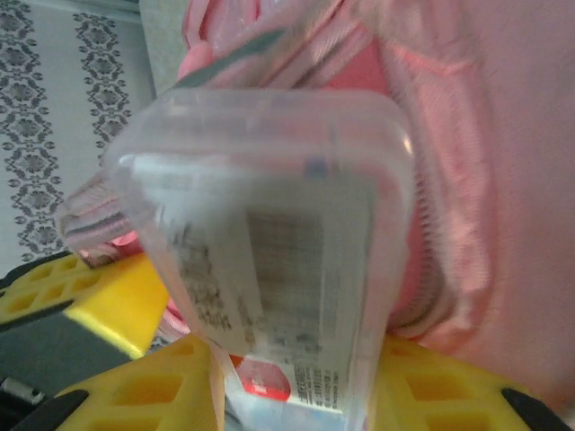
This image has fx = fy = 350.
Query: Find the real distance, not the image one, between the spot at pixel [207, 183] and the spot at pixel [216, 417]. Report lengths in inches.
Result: around 2.4 in
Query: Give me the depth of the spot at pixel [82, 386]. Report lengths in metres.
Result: around 0.066 m
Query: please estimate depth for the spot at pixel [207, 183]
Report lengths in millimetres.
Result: around 54 mm
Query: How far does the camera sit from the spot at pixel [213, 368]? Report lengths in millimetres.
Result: around 77 mm
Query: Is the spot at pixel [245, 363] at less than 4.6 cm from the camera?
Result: nope
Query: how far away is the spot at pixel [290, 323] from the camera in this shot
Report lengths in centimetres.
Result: around 6.9 cm
